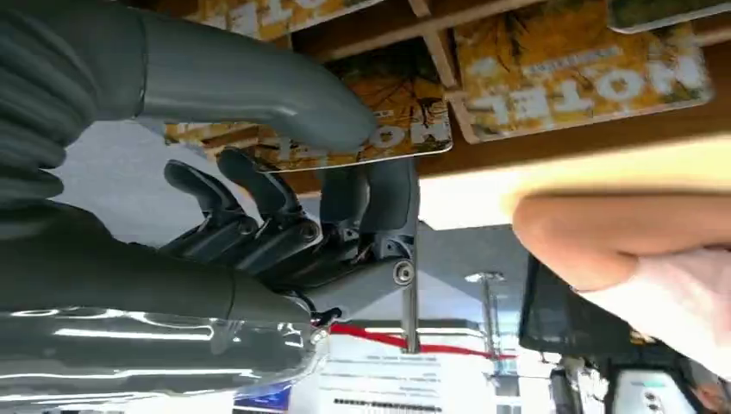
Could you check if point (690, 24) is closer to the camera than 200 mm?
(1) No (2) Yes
2
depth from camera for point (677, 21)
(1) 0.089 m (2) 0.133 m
1
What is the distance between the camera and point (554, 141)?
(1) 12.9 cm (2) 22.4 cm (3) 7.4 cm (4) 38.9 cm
1
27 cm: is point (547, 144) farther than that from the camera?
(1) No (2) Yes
1
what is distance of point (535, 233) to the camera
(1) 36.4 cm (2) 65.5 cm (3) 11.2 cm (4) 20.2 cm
1
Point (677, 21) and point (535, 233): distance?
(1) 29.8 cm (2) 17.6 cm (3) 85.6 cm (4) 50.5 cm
1
